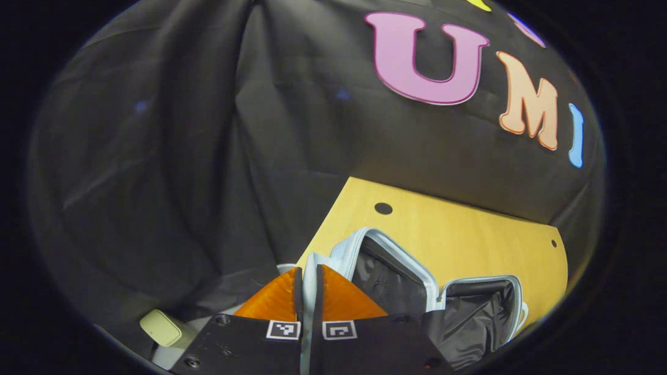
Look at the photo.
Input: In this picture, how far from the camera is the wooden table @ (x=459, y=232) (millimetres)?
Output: It's 472 millimetres away.
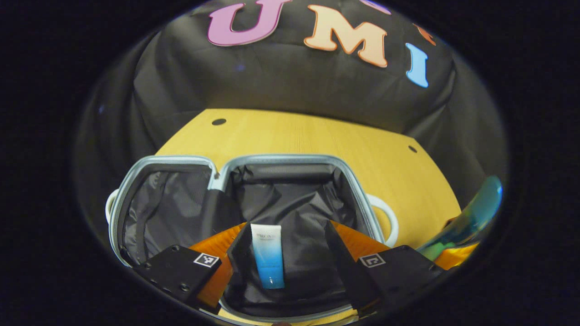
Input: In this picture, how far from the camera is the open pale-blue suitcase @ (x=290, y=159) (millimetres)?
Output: It's 259 millimetres away.
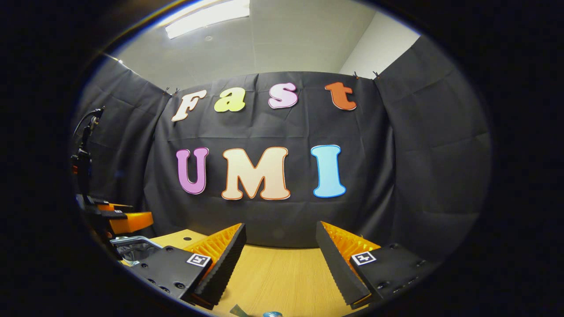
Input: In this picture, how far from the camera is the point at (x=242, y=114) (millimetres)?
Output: It's 849 millimetres away.
